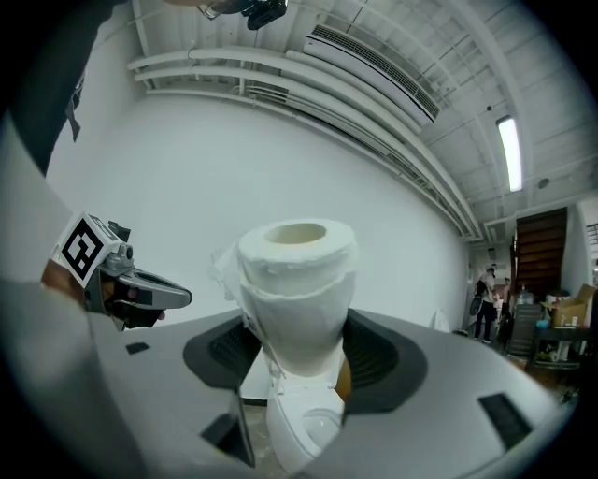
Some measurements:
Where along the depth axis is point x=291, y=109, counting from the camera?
It's about 1089 millimetres away.

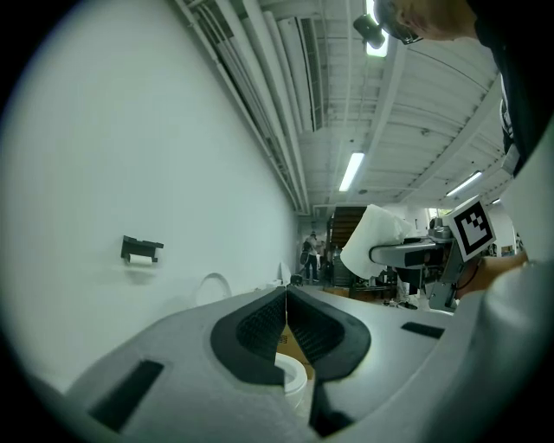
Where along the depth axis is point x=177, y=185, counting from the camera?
It's about 657 millimetres away.

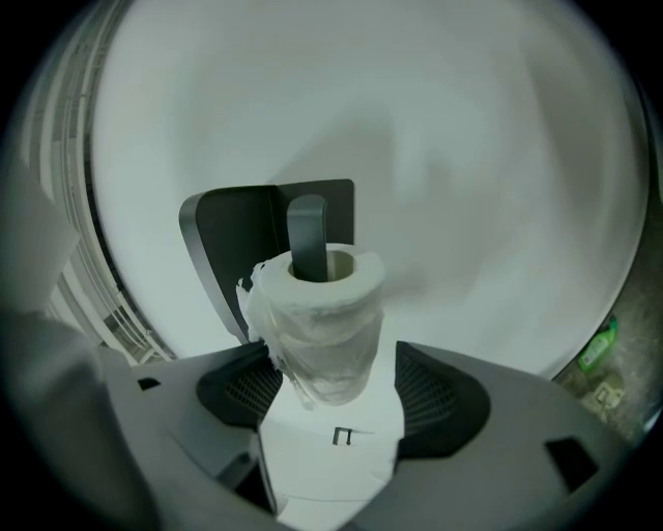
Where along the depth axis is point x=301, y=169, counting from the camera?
It's about 161 millimetres away.

